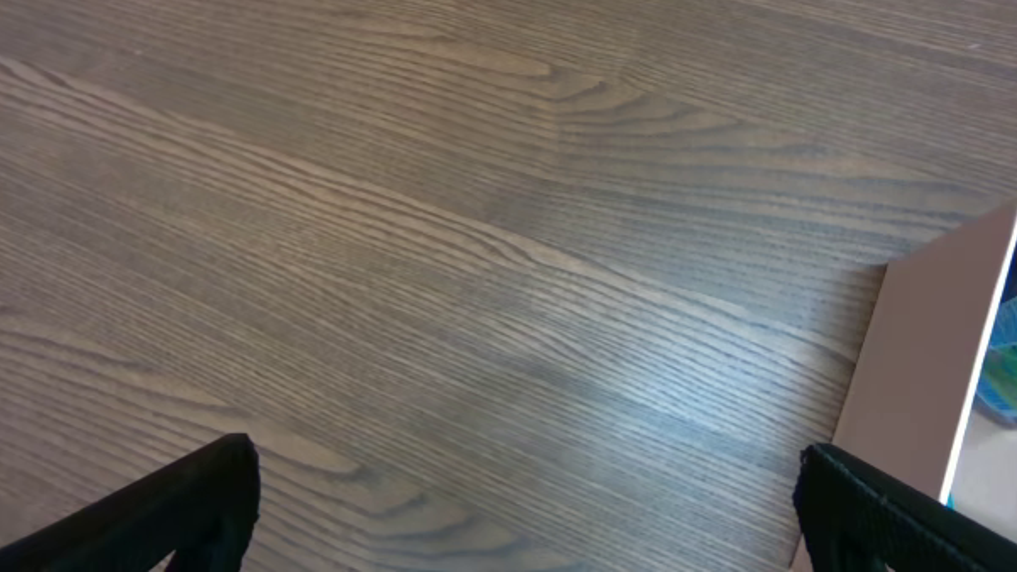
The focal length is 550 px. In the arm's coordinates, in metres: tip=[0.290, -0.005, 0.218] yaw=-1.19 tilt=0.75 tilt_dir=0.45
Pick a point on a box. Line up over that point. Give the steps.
Box: pixel (912, 429)
Spot straight below the gripper: (555, 442)
Gap right in the image ≈ 0.154 m
Gap up in the image ≈ 0.007 m
Image right, in the arm's axes = (cos(yaw), sin(yaw)) = (cos(-1.19), sin(-1.19)) = (0.372, -0.928)
Image up, in the arm's axes = (-sin(yaw), cos(yaw)) = (0.928, 0.372)
Move = gap right × image right + gap up × image up = 0.154 × (0.372, -0.928) + 0.007 × (0.928, 0.372) = (0.064, -0.140) m
New position = tip + move = (0.290, -0.005) + (0.064, -0.140) = (0.354, -0.145) m
Length of the move = √(0.064² + (-0.140)²) = 0.154 m
Lined up before the move (within 0.02 m)? 0.154 ≥ 0.02, so no
